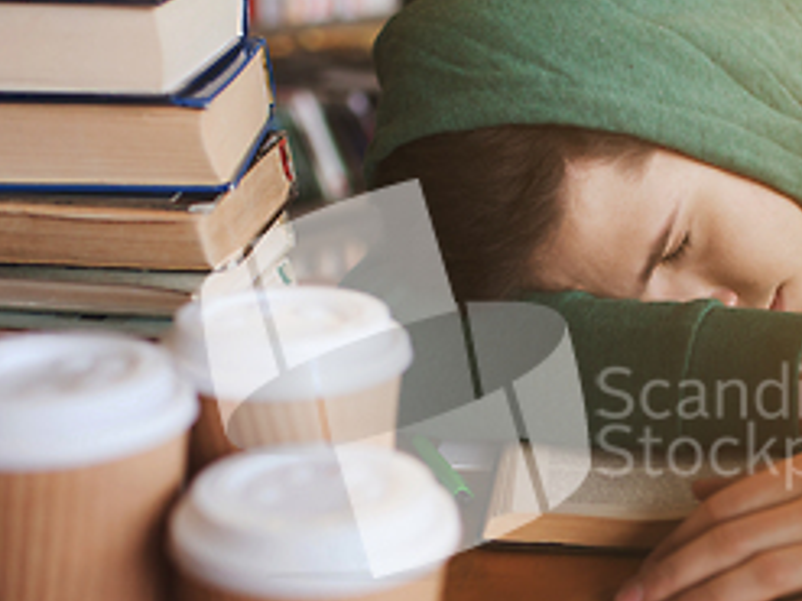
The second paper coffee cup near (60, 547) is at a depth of 0.47 m.
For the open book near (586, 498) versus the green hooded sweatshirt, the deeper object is the green hooded sweatshirt.
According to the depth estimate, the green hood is 0.84 m from the camera.
